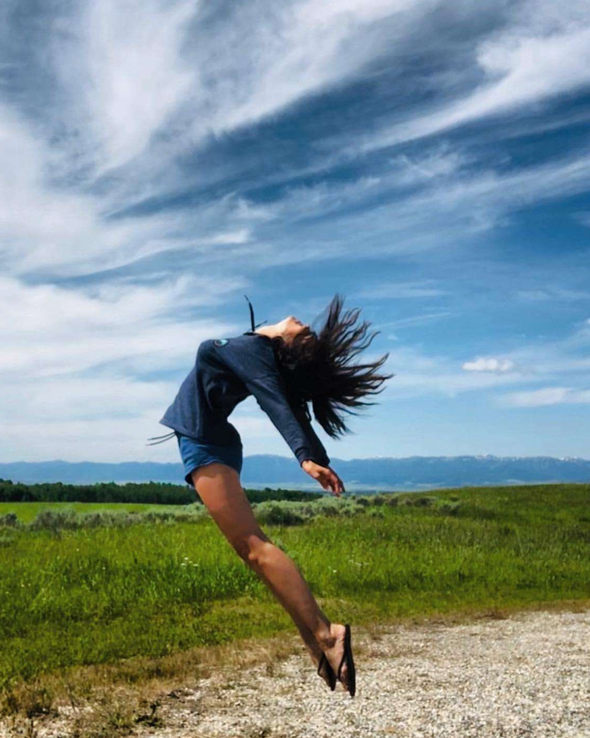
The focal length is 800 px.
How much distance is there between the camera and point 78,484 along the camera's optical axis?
93.5 feet

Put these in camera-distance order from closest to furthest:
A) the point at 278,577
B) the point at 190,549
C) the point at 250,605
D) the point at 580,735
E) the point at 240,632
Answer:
the point at 278,577, the point at 580,735, the point at 240,632, the point at 250,605, the point at 190,549

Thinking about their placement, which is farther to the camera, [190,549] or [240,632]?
[190,549]

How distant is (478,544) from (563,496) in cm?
2016

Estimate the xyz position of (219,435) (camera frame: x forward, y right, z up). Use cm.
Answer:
(551, -52, -46)

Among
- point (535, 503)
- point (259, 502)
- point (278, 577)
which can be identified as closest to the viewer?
point (278, 577)

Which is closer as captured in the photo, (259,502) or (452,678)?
(452,678)

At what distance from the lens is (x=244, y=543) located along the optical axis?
17.2ft

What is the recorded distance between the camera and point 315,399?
6.28 m

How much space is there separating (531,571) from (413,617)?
544cm

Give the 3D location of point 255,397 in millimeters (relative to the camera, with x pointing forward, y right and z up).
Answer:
(5318, -263, -192)

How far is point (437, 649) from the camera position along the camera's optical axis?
979 centimetres

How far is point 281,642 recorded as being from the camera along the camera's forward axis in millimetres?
9627

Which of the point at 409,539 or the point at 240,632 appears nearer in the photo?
the point at 240,632

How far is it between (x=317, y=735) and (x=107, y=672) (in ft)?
8.56

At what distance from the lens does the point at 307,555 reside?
1532 centimetres

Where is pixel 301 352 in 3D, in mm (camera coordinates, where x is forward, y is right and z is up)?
(5895, 46, 122)

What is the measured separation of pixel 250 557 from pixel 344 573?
29.5 ft

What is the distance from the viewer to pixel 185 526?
20257mm

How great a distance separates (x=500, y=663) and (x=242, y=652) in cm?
294

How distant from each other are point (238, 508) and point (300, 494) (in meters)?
25.1

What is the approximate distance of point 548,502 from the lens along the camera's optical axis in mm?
34256

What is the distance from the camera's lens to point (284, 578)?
5.10 metres
